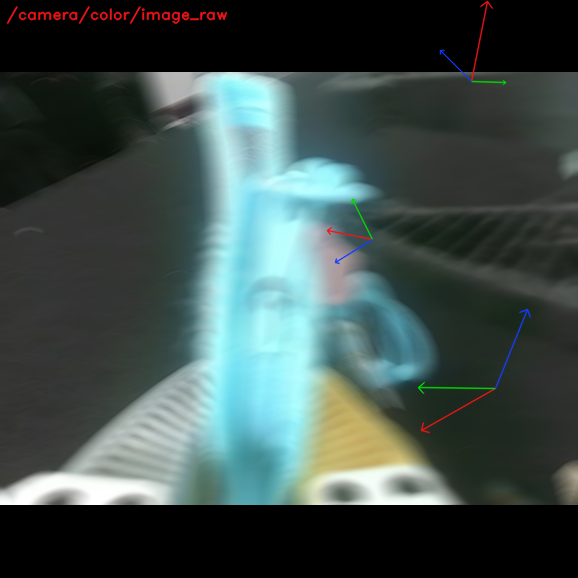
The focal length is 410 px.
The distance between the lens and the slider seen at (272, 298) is 0.091 meters.
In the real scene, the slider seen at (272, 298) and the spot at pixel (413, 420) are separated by 0.220 meters, point to point.
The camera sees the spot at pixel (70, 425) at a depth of 0.330 meters.
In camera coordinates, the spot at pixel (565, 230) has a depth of 0.082 meters.
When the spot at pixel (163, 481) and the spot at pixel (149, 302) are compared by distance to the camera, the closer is the spot at pixel (163, 481).
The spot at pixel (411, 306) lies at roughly 0.326 meters from the camera.
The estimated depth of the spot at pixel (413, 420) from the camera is 0.273 meters.
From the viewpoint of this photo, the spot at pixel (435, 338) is 0.304 meters away.
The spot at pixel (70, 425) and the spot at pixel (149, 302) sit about 0.121 meters from each other.
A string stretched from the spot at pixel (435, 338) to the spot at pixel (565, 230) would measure 0.233 meters.
